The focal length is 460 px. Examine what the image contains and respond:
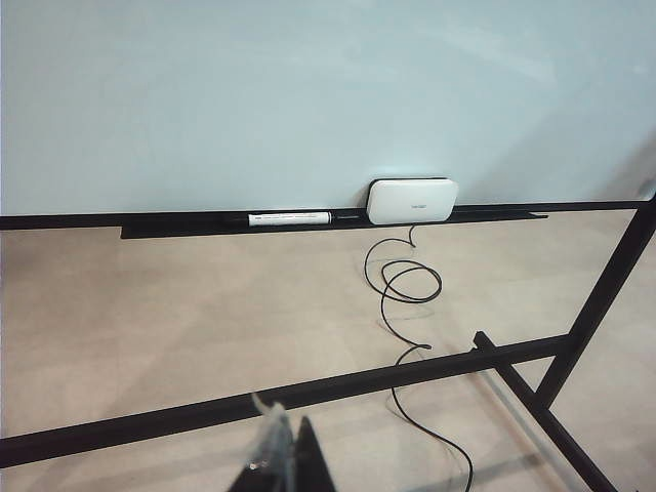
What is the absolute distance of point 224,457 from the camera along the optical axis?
1051 mm

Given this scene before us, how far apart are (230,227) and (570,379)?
1265 millimetres

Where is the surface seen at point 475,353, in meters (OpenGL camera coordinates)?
(0.280, -0.214, -0.944)

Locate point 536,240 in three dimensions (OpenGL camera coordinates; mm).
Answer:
(928, 32, -2171)

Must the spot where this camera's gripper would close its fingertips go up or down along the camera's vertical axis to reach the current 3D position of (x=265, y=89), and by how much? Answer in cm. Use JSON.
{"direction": "up", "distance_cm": 21.1}

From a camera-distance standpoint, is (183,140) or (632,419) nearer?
(183,140)

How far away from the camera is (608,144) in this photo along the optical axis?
731 millimetres

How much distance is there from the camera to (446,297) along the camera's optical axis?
5.503 feet

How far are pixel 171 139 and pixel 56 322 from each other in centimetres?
107.1

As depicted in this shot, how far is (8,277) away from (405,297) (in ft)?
4.201

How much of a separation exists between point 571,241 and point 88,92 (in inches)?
87.31

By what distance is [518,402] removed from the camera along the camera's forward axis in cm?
130.6

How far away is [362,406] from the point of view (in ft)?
4.008

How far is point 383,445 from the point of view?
1132mm

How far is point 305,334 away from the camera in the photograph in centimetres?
141.5

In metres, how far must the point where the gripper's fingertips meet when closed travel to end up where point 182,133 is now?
0.470

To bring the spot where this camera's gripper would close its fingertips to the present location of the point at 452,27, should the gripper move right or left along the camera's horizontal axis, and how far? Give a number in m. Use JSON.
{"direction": "right", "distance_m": 0.143}

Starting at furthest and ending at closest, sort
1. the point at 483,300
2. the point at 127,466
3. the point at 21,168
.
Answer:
the point at 483,300
the point at 127,466
the point at 21,168

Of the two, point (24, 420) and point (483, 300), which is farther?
point (483, 300)

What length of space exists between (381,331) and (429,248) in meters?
0.607

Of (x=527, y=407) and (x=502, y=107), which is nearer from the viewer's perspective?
(x=502, y=107)

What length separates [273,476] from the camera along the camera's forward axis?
80mm

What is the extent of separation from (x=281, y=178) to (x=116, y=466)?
0.806 m

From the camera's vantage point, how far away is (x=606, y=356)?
5.037 ft

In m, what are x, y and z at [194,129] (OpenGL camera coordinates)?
(-0.155, 0.128, -0.509)

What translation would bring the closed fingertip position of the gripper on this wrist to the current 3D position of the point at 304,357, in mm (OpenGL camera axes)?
(-83, -279, -1245)

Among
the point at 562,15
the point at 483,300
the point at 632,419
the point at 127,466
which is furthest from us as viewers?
the point at 483,300
